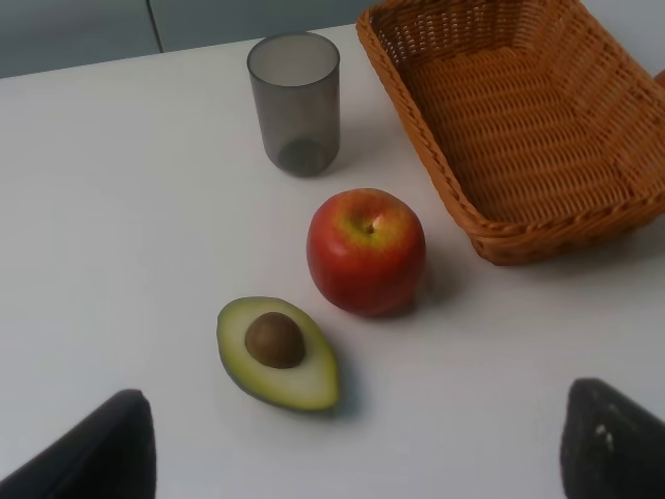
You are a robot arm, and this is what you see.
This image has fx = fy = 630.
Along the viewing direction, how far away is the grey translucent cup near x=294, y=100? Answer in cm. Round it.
It's roughly 44 cm from the lens.
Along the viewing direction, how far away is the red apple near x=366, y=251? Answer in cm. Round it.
It's roughly 38 cm from the lens.
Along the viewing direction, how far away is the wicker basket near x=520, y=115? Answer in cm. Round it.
It's roughly 53 cm from the lens.
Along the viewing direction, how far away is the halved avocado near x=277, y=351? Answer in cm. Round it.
It's roughly 36 cm from the lens.
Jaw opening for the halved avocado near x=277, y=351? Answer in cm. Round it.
My estimate is 7 cm.
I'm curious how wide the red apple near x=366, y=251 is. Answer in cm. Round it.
7 cm wide.
